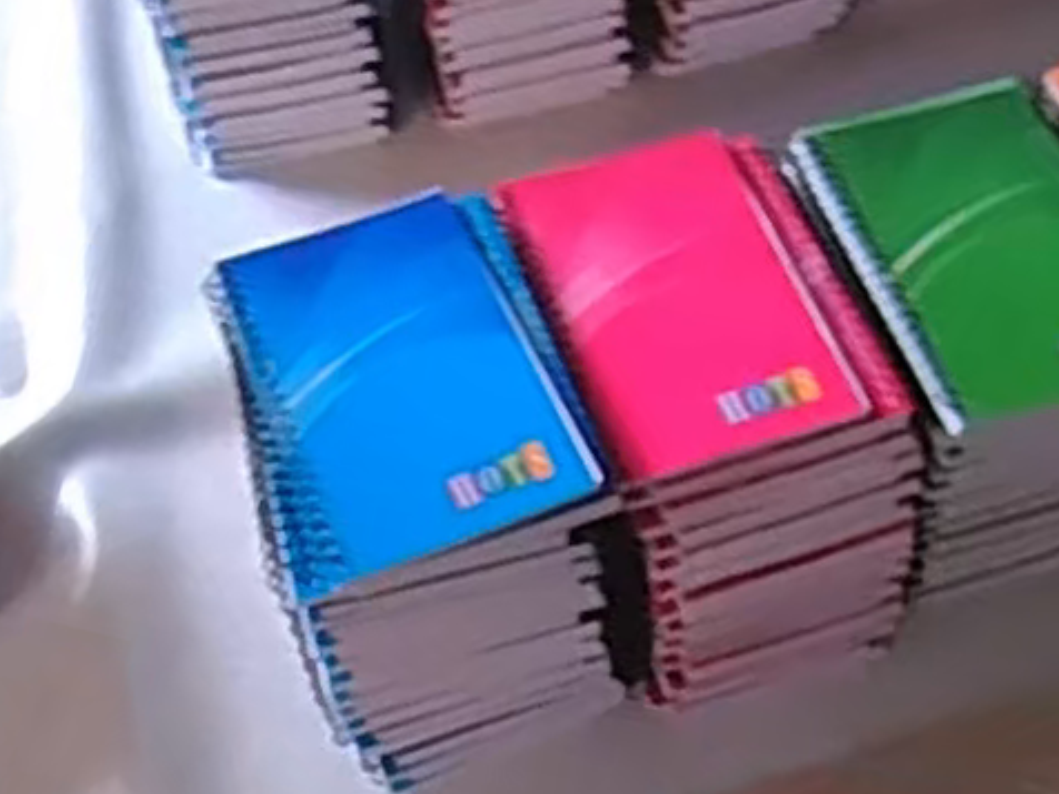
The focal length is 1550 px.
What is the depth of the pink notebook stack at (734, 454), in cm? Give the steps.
Endpoints: (651, 143), (803, 665)
Real size ≈ 19.2 cm
Size in pixels = √((803 − 651)² + (665 − 143)²) = 544 px
Depth = focal length × real size ÷ size in pixels = 1550 × 19.2 ÷ 544 = 54.7 cm
